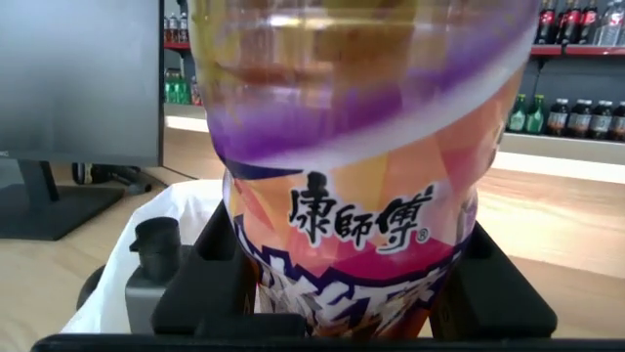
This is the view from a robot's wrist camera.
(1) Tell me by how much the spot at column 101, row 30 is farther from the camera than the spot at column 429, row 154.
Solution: 444 millimetres.
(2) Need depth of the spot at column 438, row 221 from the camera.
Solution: 65 millimetres.
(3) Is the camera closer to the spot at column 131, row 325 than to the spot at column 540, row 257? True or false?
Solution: True.
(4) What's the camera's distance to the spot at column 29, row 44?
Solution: 513 millimetres.
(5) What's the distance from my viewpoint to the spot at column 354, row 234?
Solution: 63 millimetres.
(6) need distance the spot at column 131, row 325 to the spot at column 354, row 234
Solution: 263 millimetres.
